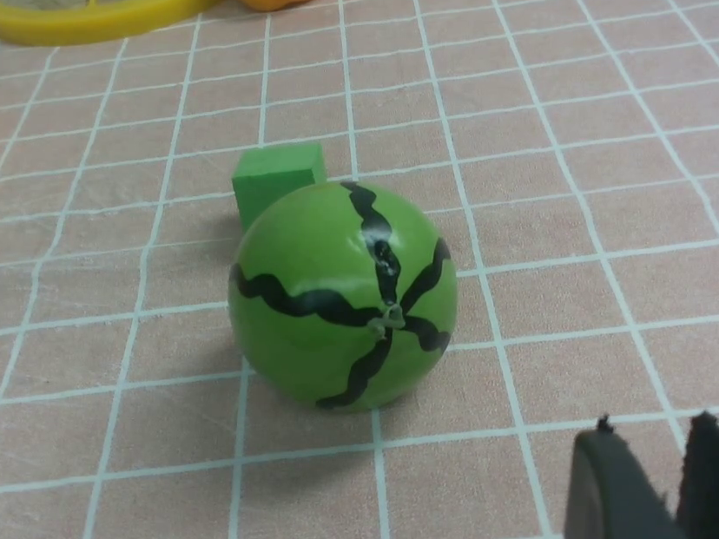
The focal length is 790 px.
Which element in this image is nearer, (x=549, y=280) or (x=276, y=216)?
(x=276, y=216)

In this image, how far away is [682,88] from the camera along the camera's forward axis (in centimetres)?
40.9

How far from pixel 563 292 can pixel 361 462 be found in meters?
0.11

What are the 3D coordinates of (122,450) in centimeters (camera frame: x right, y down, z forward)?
(-8.6, 6.6, 28.2)

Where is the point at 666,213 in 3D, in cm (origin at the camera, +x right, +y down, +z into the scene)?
(12.9, -2.3, 34.2)

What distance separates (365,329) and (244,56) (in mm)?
310

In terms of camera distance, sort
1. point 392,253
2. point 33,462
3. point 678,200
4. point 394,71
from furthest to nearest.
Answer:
point 394,71 → point 678,200 → point 33,462 → point 392,253

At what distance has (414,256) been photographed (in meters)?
0.24

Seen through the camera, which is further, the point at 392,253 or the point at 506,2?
the point at 506,2

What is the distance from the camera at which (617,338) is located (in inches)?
11.60

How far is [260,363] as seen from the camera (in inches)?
9.93

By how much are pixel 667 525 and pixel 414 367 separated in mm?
156

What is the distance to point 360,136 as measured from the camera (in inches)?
16.26

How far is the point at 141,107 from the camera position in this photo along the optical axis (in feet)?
1.52

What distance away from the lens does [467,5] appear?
1.663 feet

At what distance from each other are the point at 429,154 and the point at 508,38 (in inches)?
4.70

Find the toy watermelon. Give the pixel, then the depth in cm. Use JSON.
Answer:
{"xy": [340, 298], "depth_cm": 23.2}

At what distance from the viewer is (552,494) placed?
0.25 metres
